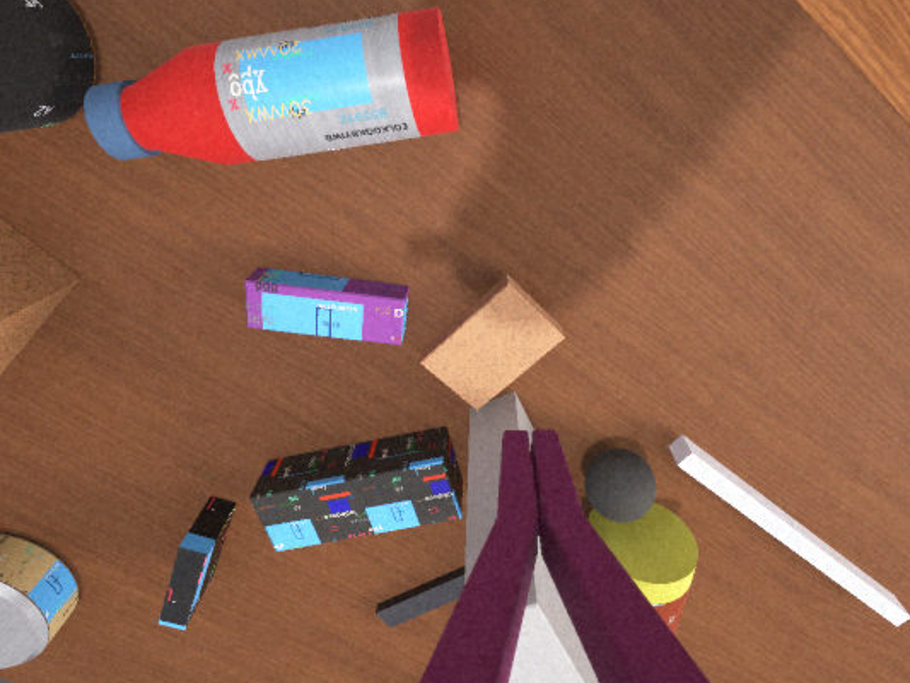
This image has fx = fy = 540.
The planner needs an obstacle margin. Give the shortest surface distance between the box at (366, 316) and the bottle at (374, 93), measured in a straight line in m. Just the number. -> 0.055
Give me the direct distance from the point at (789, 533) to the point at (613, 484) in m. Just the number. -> 0.130
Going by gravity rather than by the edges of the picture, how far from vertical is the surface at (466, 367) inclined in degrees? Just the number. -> 90
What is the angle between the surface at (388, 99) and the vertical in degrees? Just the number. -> 74
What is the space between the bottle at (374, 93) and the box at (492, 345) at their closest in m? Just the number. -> 0.077
